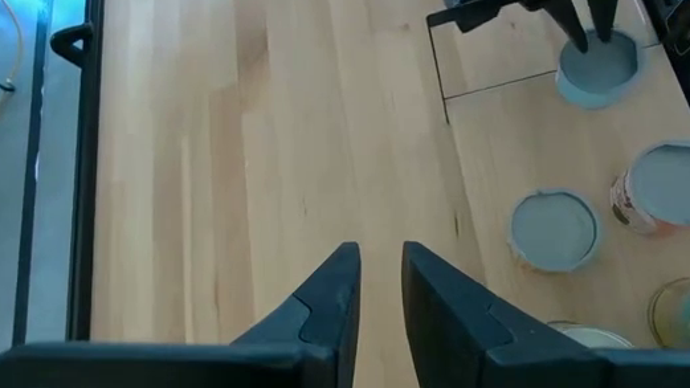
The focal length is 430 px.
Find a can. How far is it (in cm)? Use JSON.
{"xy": [674, 192], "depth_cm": 30.8}
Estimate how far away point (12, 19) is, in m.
2.287
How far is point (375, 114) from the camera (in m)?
0.507
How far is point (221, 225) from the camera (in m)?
0.533
